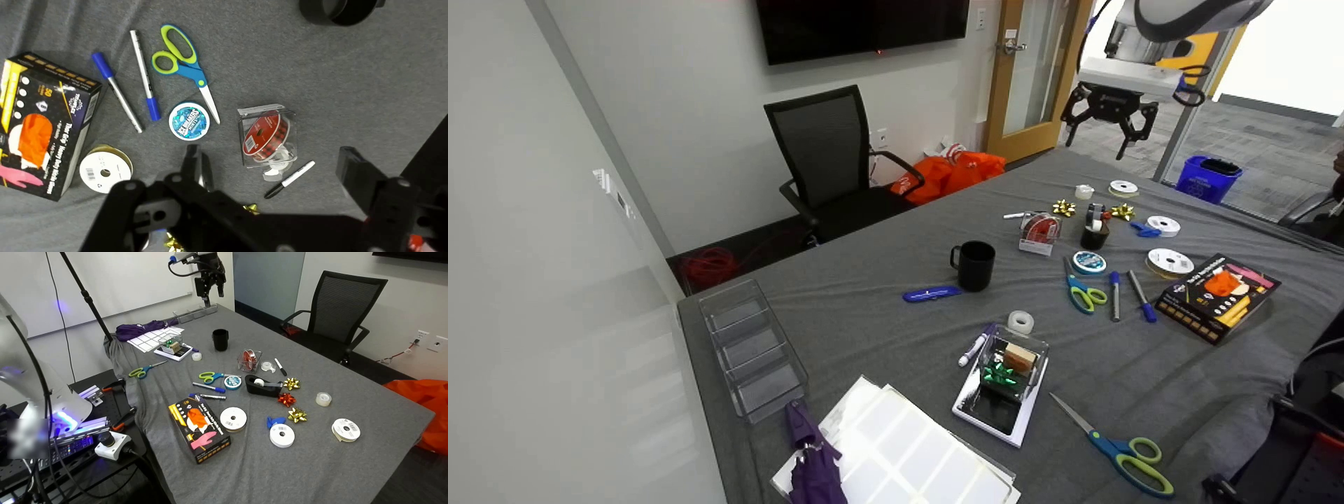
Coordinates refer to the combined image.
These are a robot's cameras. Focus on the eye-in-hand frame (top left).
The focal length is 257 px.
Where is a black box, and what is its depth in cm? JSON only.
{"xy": [58, 97], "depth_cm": 42.3}
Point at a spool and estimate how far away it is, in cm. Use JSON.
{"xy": [263, 135], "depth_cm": 45.1}
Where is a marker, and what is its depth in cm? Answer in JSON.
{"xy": [297, 174], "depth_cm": 57.6}
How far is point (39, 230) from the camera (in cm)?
59.0
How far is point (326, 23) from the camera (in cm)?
40.3
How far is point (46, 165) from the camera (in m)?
0.463
